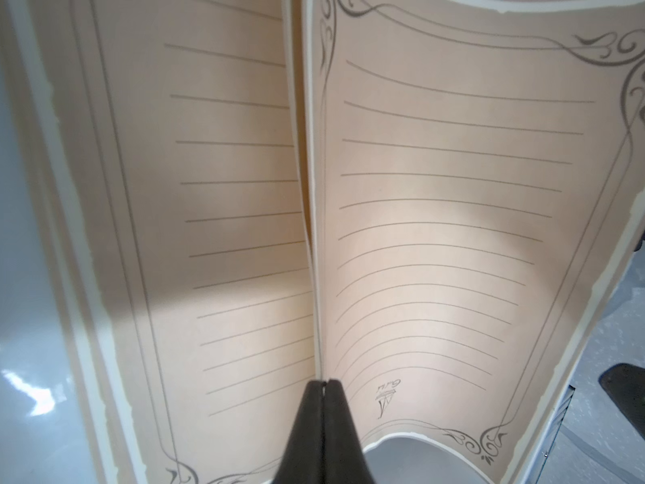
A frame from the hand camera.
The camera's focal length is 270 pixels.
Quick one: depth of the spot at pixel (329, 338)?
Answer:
It's 13.8 centimetres away.
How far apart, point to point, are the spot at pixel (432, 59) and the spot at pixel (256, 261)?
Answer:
About 10.8 centimetres.
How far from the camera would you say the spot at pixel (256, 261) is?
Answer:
11.1 centimetres, roughly.
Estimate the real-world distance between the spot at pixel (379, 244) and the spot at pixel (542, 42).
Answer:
approx 11.0 centimetres
